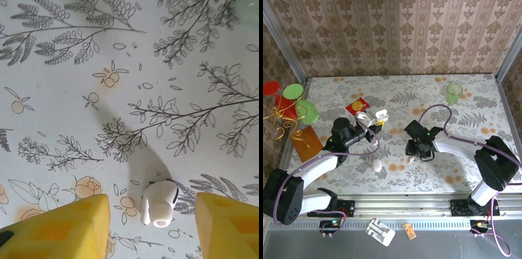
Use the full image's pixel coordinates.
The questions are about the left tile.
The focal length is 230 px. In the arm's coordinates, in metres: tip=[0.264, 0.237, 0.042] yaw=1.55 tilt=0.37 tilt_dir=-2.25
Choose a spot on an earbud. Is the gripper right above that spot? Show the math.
Earbud: at (157, 203)
Spot straight below the gripper: (169, 170)
Gap right in the picture: about -0.001 m
Gap up in the picture: about -0.006 m
Picture right, in the arm's axes = (cos(yaw), sin(yaw)) = (cos(1.55), sin(1.55)) = (0.021, 1.000)
Picture up, in the arm's axes = (-sin(yaw), cos(yaw)) = (-1.000, 0.021)
Move = gap right * picture right + gap up * picture up = -0.001 * (0.021, 1.000) + (-0.006) * (-1.000, 0.021) = (0.006, -0.001) m
Goal = tip + move = (0.264, 0.237) + (0.006, -0.001) = (0.270, 0.236) m
Length of the move = sqrt(0.006^2 + (-0.001)^2) = 0.006 m
Lined up (within 0.02 m)? 0.006 < 0.02, so yes
